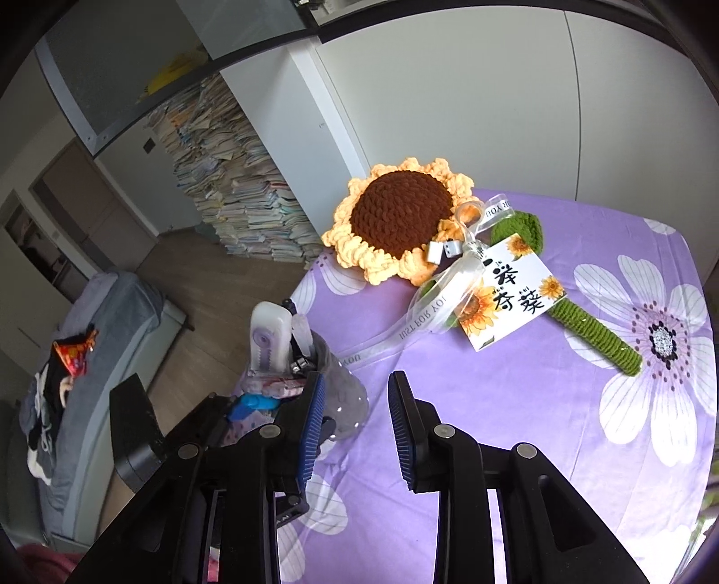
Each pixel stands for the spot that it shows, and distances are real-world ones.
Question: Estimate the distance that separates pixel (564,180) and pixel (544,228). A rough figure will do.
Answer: Taking depth into account, pixel (564,180) and pixel (544,228) are 30 centimetres apart.

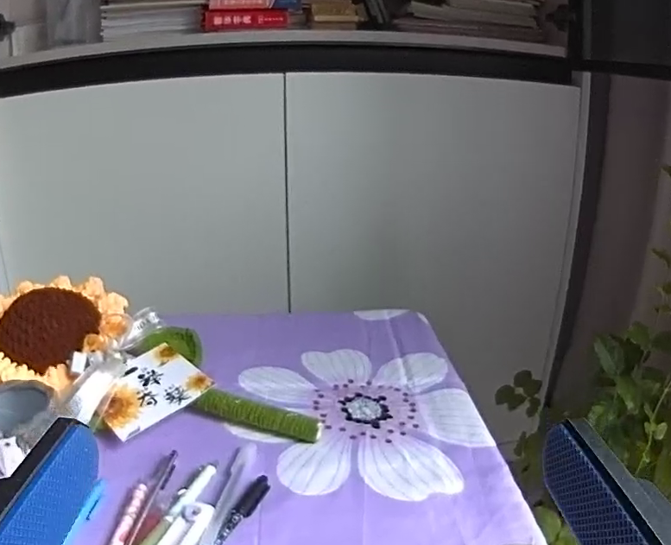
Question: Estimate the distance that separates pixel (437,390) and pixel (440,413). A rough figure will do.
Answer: Taking depth into account, pixel (437,390) and pixel (440,413) are 4 centimetres apart.

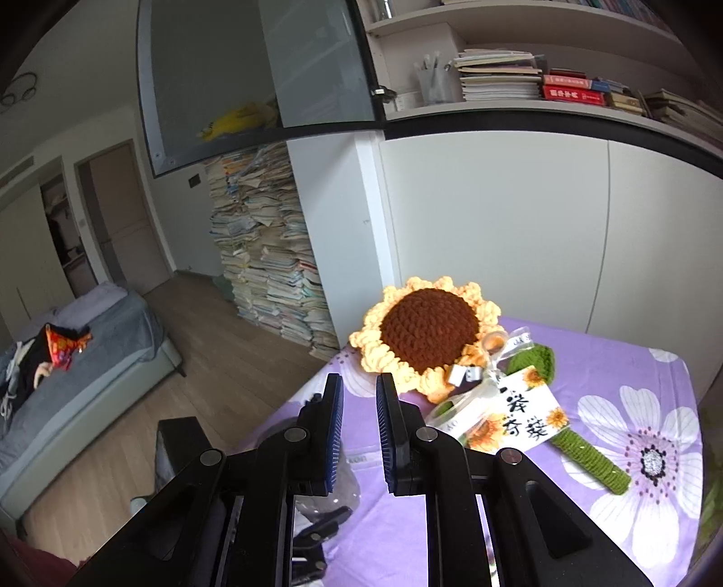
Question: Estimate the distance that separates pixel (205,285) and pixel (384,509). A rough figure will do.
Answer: Taking depth into account, pixel (205,285) and pixel (384,509) are 271 centimetres apart.

